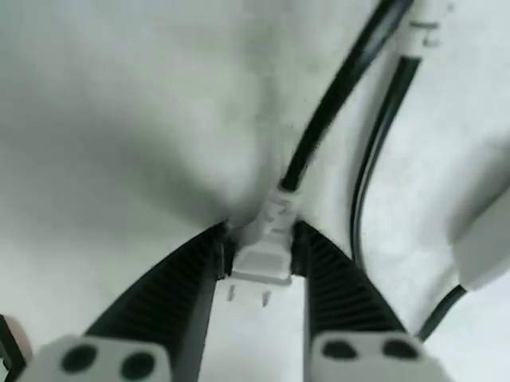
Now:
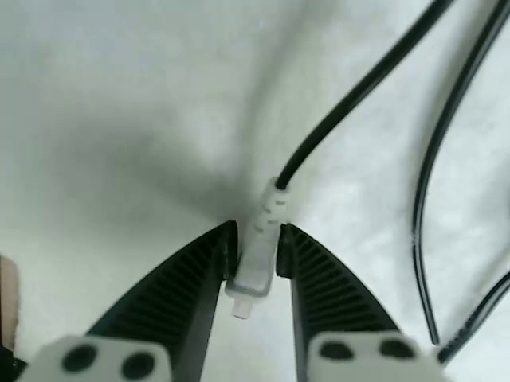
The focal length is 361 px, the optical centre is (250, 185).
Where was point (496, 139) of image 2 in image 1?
[421, 184]
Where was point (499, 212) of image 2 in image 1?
[438, 239]
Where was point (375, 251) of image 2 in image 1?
hidden
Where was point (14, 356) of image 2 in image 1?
hidden
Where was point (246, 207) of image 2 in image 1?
hidden
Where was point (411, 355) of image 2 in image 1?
on the gripper
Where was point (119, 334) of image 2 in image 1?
on the gripper
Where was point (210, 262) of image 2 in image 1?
on the gripper
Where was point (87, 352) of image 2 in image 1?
on the gripper
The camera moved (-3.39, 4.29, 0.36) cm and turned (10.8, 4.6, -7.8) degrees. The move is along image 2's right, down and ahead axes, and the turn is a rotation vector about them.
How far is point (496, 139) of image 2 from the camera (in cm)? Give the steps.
Same point in image 1: (421, 184)
Lens distortion: small
Corrected for the turn = (421, 184) rotated by (-10.8, -4.6, 7.8) degrees = (384, 273)
Disparity in y = 273 - 139 = 134 px
Pixels from centre = 273 - 185 = 88 px
Depth = (focal length · move down - pixels from centre · move ahead) / disparity = (361 · 4.29 - 88 · 0.36) / 134 = (1548.69 - 31.68) / 134 = 1517.01 / 134 = 11.3 cm
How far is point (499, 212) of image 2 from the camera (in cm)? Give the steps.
Same point in image 1: (438, 239)
Lens distortion: small
Corrected for the turn = (438, 239) rotated by (-10.8, -4.6, 7.8) degrees = (398, 332)
Disparity in y = 332 - 212 = 120 px
Pixels from centre = 332 - 185 = 147 px
Depth = (focal length · move down - pixels from centre · move ahead) / disparity = (361 · 4.29 - 147 · 0.36) / 120 = (1548.69 - 52.92) / 120 = 1495.77 / 120 = 12.5 cm
